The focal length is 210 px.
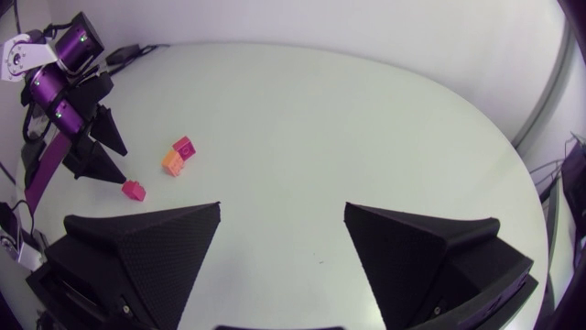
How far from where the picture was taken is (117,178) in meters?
0.211

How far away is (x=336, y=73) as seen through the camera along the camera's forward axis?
0.511 metres

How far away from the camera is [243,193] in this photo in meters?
0.297

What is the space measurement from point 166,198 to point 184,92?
0.308 meters

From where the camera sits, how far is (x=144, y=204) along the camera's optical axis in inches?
11.08

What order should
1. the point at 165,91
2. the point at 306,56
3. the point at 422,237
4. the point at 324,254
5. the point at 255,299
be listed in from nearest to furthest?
the point at 422,237
the point at 255,299
the point at 324,254
the point at 165,91
the point at 306,56

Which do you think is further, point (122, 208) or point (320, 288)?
point (122, 208)

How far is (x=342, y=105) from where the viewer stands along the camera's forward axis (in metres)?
0.423

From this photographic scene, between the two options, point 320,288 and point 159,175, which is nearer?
point 320,288

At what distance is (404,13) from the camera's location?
42.5 cm

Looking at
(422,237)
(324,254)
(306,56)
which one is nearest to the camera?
(422,237)

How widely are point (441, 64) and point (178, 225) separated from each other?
75.8 cm

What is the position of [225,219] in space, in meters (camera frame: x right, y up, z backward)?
(-0.082, -0.090, -0.271)

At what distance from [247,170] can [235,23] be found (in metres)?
0.585

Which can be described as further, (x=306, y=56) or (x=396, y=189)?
(x=306, y=56)

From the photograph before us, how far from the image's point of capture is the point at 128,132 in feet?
1.301

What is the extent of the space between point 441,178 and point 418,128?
126 millimetres

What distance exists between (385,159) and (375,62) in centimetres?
40.2

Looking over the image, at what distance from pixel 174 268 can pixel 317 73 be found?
1.735ft

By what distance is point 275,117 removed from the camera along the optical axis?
0.401 metres

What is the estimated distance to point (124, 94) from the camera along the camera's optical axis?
0.520 metres

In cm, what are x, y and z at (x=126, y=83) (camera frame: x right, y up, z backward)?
(-58.3, 25.9, -57.2)

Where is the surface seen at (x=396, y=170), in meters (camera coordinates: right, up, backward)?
(0.185, -0.028, -0.314)
